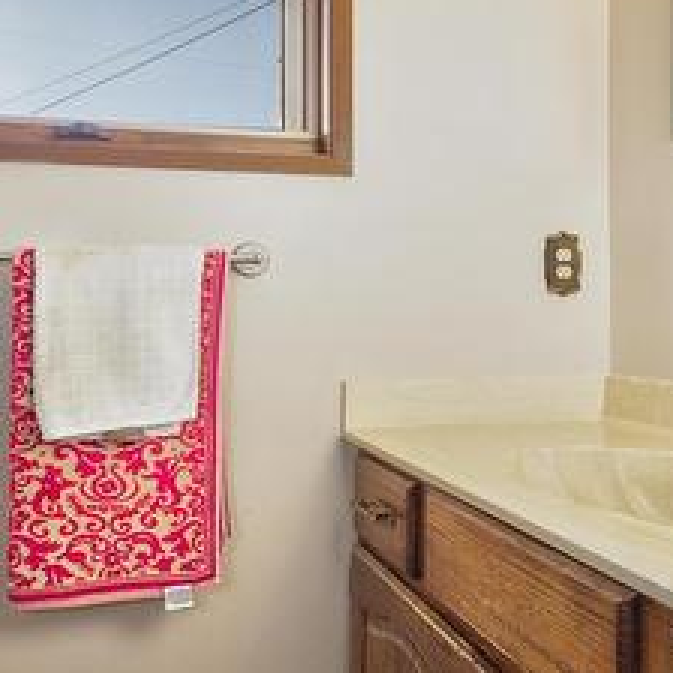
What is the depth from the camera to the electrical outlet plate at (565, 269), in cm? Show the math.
Edge pixels: (563, 232), (563, 298)
Physical span across the view ≈ 14.0 cm
Apparent span = 298 − 232 = 66 px
Focal length ≈ 860 px
Distance = focal length × physical span ÷ apparent span = 860 × 14.0 ÷ 66 = 182.4 cm
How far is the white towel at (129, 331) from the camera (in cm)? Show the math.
Edge pixels: (118, 244), (118, 434)
Physical span across the view ≈ 32.4 cm
Apparent span = 434 − 244 = 190 px
Distance = focal length × physical span ÷ apparent span = 860 × 32.4 ÷ 190 = 146.7 cm
